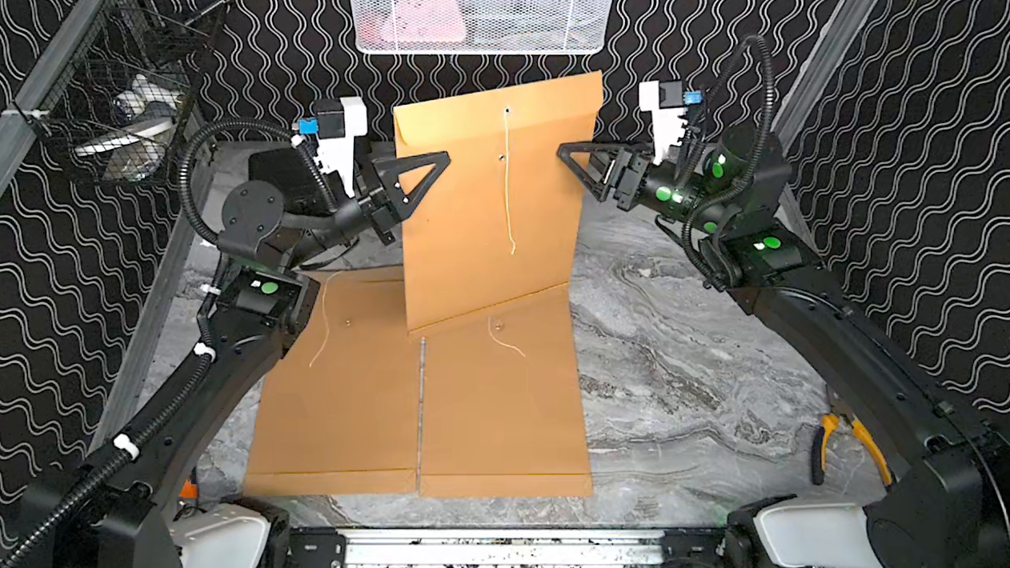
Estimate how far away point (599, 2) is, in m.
0.87
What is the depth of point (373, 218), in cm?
57.6
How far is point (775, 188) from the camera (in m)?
0.56
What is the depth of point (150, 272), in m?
1.08
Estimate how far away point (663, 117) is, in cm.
64.0
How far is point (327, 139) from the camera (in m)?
0.56
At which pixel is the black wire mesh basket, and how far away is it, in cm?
(115, 105), 85.2 cm
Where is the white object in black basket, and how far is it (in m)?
(145, 113), 0.880 m
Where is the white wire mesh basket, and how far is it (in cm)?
(567, 2), 86.1 cm
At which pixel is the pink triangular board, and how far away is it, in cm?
(428, 11), 88.0 cm
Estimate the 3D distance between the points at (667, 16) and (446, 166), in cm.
63.3
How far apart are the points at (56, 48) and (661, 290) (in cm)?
97.4
